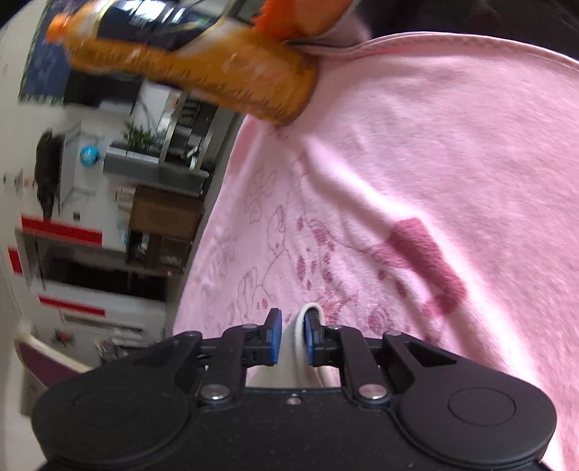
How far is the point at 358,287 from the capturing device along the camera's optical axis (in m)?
0.14

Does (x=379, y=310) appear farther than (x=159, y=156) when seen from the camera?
No

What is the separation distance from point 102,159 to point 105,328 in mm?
2403

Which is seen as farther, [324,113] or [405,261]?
[324,113]

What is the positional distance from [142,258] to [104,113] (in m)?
1.36

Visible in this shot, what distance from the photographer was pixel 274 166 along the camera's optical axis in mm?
250

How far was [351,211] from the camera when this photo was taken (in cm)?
15.1

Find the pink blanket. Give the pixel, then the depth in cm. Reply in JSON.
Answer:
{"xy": [434, 163], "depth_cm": 11.2}

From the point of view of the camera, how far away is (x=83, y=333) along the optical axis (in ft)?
9.02

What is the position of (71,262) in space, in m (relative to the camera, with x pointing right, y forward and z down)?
(-2.786, 2.489, 0.146)

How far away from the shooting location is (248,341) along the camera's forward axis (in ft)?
0.31

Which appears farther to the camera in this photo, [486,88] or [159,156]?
[159,156]

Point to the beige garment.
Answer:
(295, 344)

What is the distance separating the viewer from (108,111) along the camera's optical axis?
1.58 meters

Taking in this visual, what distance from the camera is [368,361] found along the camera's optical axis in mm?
72

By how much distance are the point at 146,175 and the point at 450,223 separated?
7.528ft

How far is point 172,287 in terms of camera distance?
252.9cm

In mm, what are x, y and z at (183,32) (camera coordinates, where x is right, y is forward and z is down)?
(-93, 154, -182)

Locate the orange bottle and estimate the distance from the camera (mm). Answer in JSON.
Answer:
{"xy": [188, 69], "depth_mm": 172}

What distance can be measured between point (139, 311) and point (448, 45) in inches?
155.85
